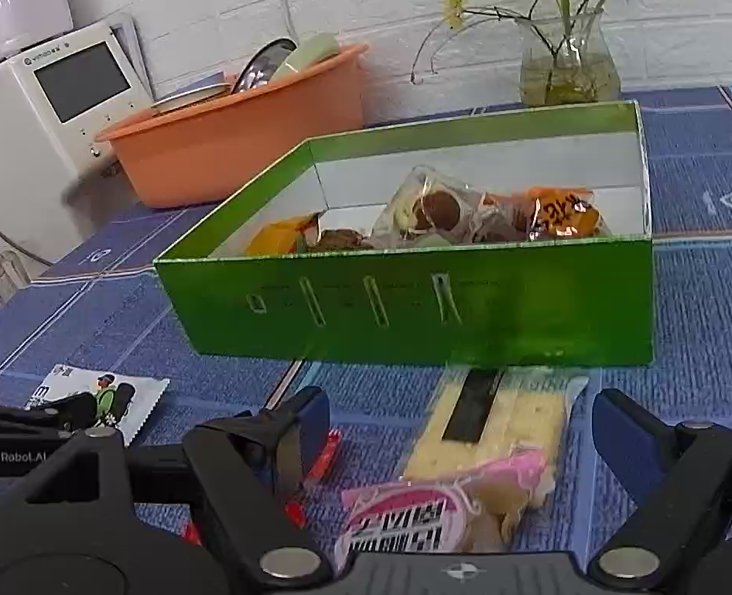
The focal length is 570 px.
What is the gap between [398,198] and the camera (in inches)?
12.58

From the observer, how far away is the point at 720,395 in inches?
8.24

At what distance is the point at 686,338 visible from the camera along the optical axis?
0.246 meters

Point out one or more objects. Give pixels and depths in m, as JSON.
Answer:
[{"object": "cracker pack", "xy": [501, 425], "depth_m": 0.223}]

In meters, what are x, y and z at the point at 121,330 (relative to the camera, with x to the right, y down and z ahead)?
(-0.193, 0.028, 0.424)

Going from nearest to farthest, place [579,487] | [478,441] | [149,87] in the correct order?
1. [579,487]
2. [478,441]
3. [149,87]

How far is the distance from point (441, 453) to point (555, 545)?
0.059m

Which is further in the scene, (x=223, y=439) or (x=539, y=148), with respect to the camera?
(x=539, y=148)

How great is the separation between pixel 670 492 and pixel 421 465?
0.160 m

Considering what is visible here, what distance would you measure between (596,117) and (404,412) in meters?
0.253

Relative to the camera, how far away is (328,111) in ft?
1.982

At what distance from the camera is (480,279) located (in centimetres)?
24.4

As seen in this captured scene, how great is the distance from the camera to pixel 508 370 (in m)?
0.249

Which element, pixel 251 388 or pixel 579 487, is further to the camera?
pixel 251 388

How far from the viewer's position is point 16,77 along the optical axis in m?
0.666

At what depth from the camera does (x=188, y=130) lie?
56.8cm

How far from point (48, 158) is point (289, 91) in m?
0.426

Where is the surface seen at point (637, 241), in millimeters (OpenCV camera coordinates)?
(105, -21, 207)
